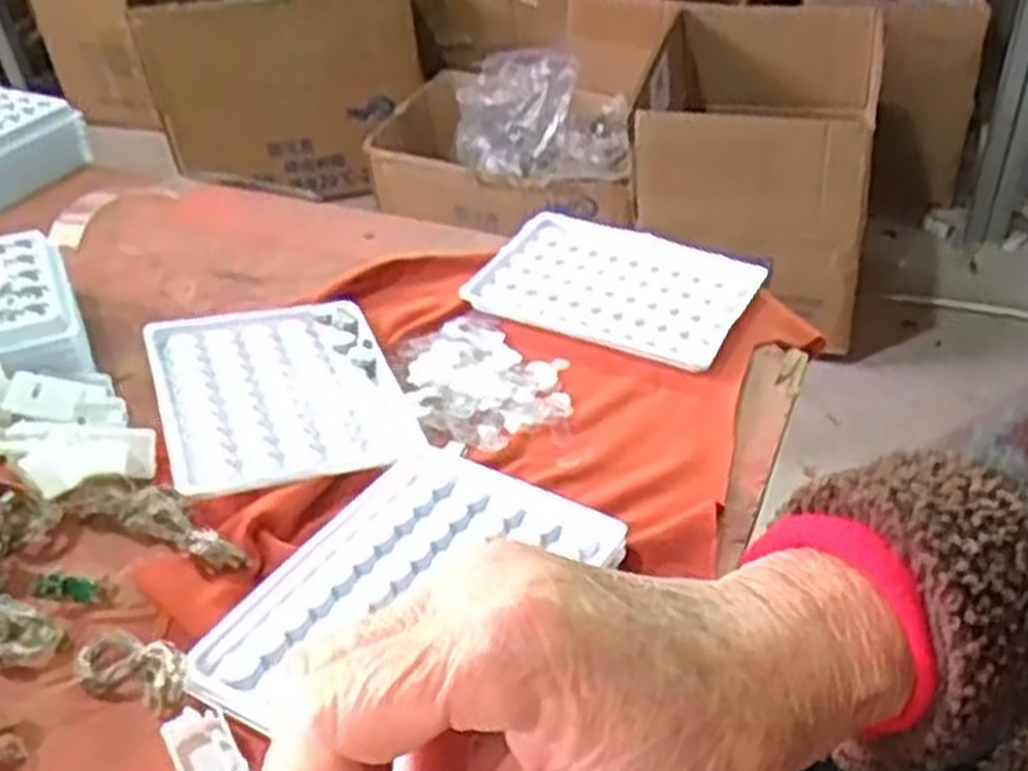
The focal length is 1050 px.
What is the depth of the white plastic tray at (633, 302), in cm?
52.5
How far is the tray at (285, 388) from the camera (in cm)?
45.1
